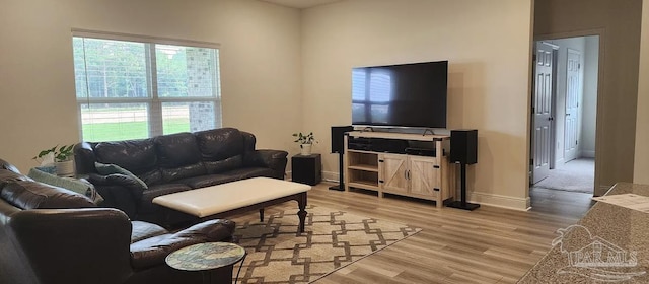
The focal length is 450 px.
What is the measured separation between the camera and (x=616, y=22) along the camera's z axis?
5.43 m

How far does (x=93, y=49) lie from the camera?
16.2 ft

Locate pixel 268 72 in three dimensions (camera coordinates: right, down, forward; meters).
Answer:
(-0.84, -1.04, 6.77)

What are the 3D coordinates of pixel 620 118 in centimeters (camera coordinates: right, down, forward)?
(362, -29, 554)

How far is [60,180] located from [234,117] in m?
3.21

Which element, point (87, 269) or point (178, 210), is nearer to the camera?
point (87, 269)

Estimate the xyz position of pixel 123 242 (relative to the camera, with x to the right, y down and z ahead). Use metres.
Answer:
(-0.98, 0.49, 2.21)

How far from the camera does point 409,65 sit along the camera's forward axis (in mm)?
5621

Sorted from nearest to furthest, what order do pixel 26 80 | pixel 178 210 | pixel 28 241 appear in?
pixel 28 241 < pixel 178 210 < pixel 26 80

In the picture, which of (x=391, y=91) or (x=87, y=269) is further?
(x=391, y=91)

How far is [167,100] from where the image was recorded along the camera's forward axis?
564cm

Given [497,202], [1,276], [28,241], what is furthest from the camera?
[497,202]

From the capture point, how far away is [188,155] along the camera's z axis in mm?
5270

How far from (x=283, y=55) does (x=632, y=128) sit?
4.76 m

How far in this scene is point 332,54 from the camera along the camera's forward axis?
683 cm

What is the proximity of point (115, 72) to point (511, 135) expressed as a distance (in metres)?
4.57

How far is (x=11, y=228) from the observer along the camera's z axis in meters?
1.94

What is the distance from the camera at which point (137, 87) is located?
5336 millimetres

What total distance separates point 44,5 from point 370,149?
13.1ft

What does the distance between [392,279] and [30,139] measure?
3.83m

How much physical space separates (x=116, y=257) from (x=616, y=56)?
581 cm

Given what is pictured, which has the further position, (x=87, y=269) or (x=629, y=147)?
(x=629, y=147)

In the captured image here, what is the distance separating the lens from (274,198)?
13.2 ft
